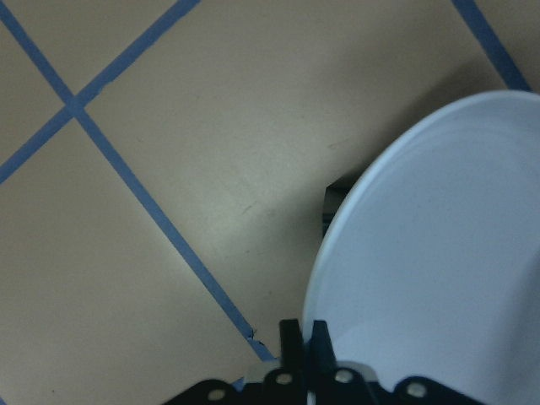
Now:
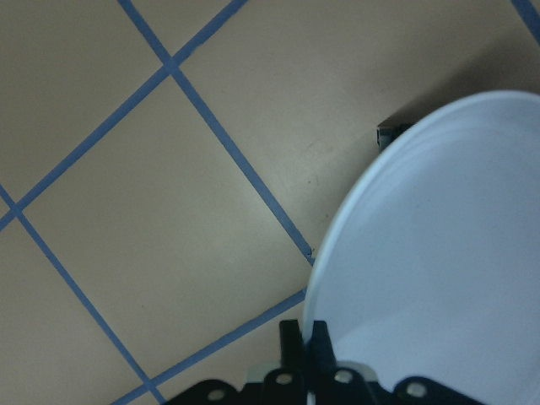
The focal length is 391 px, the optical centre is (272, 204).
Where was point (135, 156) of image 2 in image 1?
[36, 215]
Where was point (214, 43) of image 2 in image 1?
[127, 82]
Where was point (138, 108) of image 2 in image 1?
[37, 158]
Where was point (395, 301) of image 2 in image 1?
out of view
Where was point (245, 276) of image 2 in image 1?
[175, 360]
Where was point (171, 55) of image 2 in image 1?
[74, 93]
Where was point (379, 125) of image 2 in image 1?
[328, 186]
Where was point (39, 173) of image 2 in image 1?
out of view
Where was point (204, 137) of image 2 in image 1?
[119, 195]
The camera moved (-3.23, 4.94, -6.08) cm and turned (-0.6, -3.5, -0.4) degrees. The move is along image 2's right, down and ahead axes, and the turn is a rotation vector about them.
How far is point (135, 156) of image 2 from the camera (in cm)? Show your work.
Match in image 1: (36, 215)
Lens distortion: small
With the camera's turn undone = (36, 215) rotated by (0.6, 3.5, 0.4) degrees = (67, 209)
Shift in x = 67 - 135 = -68 px
Pixels from centre = 67 - 272 = -205 px
Depth = (focal length · move right - pixels from centre · move ahead) / shift = (391 · (-3.23) - (-205) · (-6.08)) / (-68) = (-1262.93 - 1246.4) / (-68) = -2509.33 / (-68) = 36.9 cm
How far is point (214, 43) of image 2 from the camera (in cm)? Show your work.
Match in image 1: (127, 82)
Lens distortion: small
With the camera's turn undone = (127, 82) rotated by (0.6, 3.5, 0.4) degrees = (154, 79)
Shift in x = 154 - 214 = -60 px
Pixels from centre = 154 - 272 = -118 px
Depth = (focal length · move right - pixels from centre · move ahead) / shift = (391 · (-3.23) - (-118) · (-6.08)) / (-60) = (-1262.93 - 717.44) / (-60) = -1980.37 / (-60) = 33.0 cm
